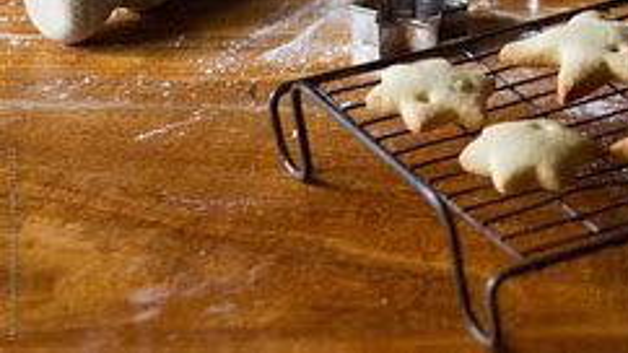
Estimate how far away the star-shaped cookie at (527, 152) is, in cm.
129.1
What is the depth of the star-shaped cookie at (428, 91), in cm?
132.9
